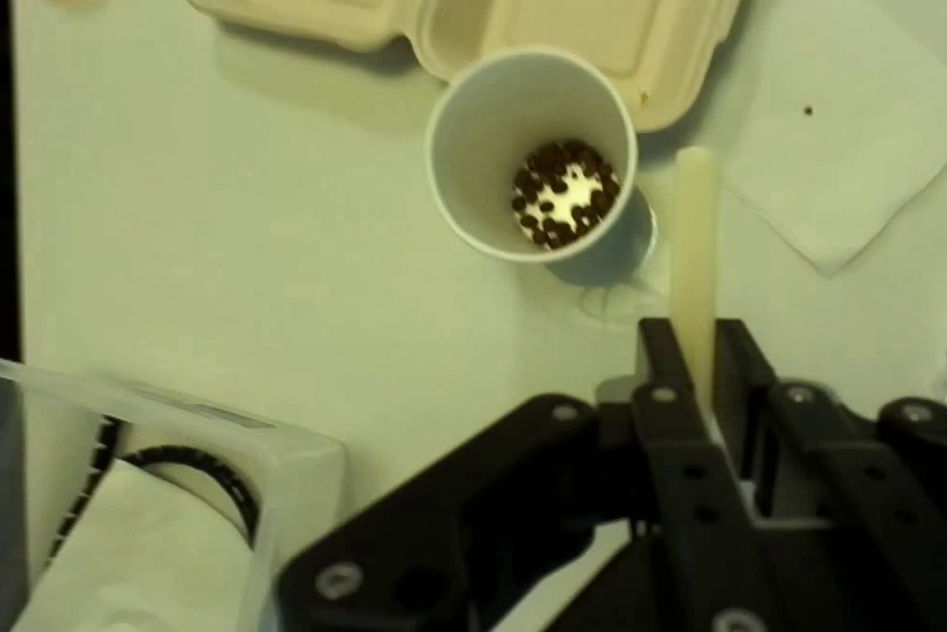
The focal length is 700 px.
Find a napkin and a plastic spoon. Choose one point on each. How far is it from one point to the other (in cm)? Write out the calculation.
Napkin: pixel (853, 157), depth ≈ 37.4 cm
Plastic spoon: pixel (695, 234), depth ≈ 16.6 cm
Offset in the image plane ≈ 13.8 cm
Depth offset = 37.4 - 16.6 = 20.8 cm
Total distance = √(offset in the image plane² + depth offset²) = √(13.8² + 20.8²) = 25.0 cm
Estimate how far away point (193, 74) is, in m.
0.44
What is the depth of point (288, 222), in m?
0.43
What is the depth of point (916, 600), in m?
0.07
